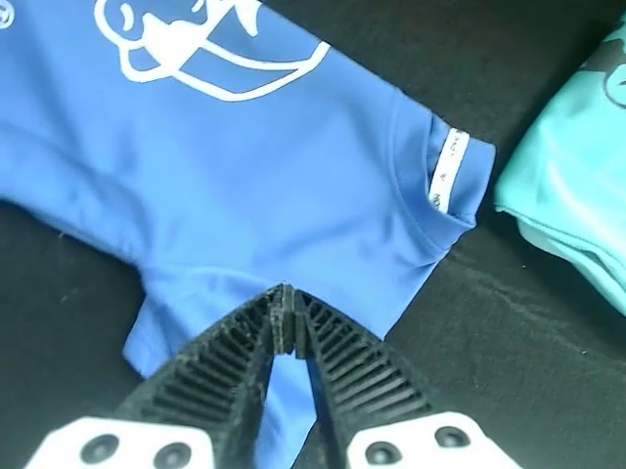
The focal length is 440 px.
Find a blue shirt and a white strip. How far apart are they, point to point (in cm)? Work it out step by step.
Blue shirt: pixel (199, 139), depth ≈ 24.0 cm
White strip: pixel (453, 151), depth ≈ 24.3 cm
Difference across the image ≈ 13.9 cm
Depth difference = 24.3 - 24.0 = 0.3 cm
Distance = √(difference across the image² + depth difference²) = √(13.9² + 0.3²) = 13.9 cm
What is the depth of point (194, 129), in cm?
23.9
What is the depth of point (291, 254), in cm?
25.4
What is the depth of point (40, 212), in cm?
23.3
